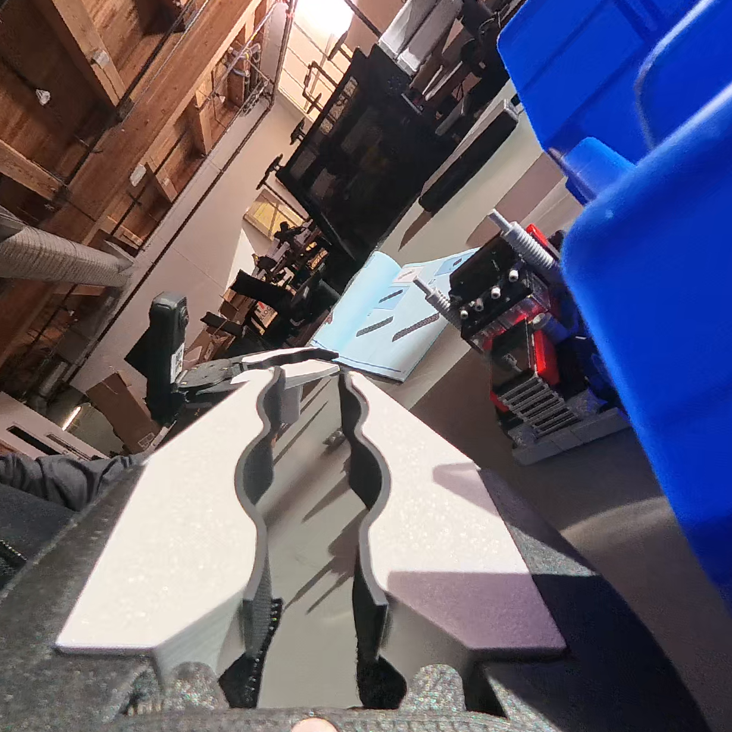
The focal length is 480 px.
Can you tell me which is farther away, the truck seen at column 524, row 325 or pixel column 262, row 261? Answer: Looks like pixel column 262, row 261.
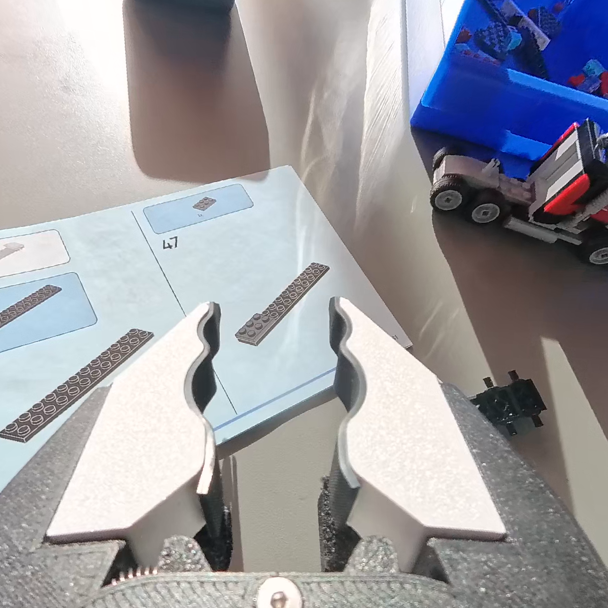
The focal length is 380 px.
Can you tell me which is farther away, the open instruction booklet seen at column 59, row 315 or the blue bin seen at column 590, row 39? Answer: Looks like the blue bin.
